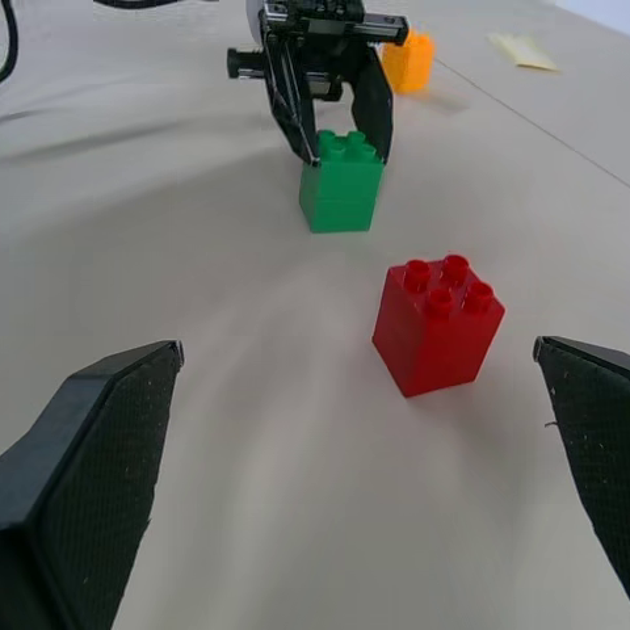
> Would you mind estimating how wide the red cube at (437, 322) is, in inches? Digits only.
2.0
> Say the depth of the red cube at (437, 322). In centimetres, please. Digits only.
17.7
